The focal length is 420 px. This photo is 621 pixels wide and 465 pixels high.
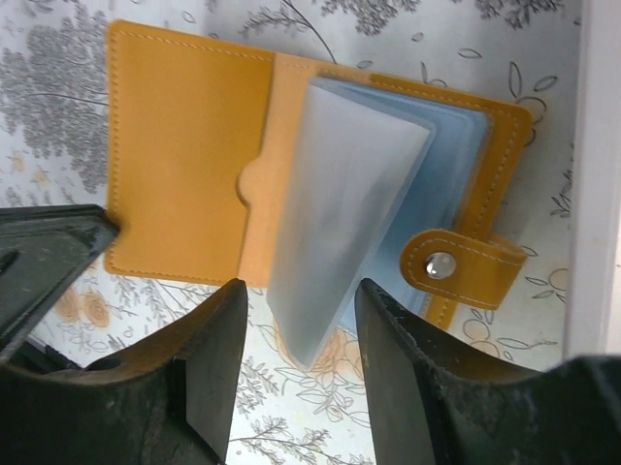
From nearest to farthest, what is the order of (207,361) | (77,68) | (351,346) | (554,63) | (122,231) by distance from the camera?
(207,361) < (554,63) < (122,231) < (351,346) < (77,68)

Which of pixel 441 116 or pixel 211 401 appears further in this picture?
pixel 441 116

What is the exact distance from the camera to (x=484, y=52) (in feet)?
0.46

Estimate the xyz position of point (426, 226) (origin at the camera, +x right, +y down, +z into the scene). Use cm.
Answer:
(3.9, -0.2, 14.2)

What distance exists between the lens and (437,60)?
0.15 metres

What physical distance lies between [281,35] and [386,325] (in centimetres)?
13.4

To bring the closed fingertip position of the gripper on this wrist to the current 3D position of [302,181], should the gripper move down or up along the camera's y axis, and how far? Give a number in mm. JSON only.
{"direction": "up", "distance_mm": 39}

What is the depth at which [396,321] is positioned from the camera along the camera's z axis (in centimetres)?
10.0

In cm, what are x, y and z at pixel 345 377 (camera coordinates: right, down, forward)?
(1.7, 6.9, 19.9)

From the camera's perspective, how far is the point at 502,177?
0.458ft

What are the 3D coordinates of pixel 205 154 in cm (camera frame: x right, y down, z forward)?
(-4.2, -3.1, 16.7)

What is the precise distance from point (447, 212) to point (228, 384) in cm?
8.6

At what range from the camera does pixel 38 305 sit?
16.5 centimetres

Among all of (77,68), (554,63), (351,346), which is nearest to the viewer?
(554,63)

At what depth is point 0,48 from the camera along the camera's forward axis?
28.0 centimetres

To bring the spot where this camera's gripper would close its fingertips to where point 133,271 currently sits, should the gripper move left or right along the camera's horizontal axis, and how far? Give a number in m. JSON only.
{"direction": "left", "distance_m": 0.074}

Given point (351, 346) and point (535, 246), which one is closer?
point (535, 246)

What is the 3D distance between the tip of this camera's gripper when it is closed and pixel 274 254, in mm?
37

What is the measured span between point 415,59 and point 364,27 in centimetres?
2.4

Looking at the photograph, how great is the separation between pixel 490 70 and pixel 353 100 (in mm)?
47

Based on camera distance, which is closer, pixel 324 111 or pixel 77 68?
pixel 324 111

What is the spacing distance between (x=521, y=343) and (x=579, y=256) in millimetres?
81

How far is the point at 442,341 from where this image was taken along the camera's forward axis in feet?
0.29

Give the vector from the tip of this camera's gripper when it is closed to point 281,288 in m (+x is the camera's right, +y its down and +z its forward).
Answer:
(-0.008, 0.003, 0.025)

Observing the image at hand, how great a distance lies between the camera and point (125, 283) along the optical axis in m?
0.27

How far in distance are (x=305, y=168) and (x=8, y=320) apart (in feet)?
0.44

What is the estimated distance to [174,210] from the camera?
174mm
